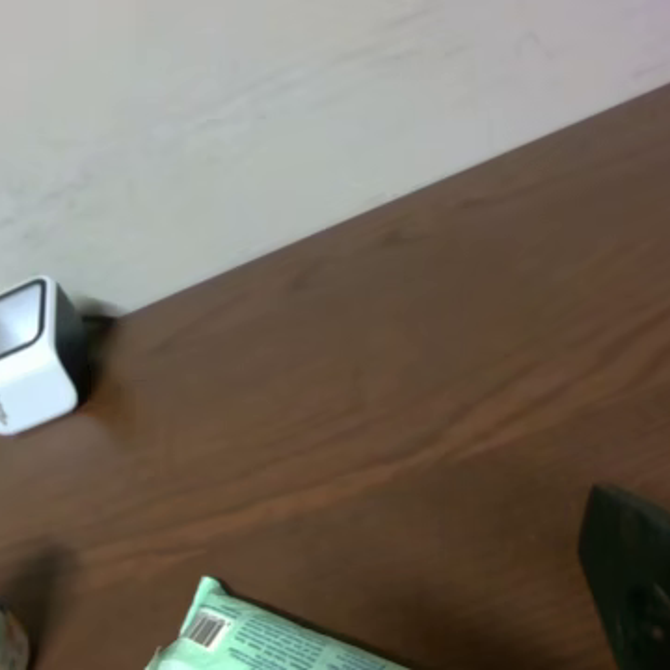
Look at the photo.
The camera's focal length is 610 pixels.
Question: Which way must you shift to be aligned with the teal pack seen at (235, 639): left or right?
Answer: left

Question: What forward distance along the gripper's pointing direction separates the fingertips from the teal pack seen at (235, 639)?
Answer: about 10.2 centimeters

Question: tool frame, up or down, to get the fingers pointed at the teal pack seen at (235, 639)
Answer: down

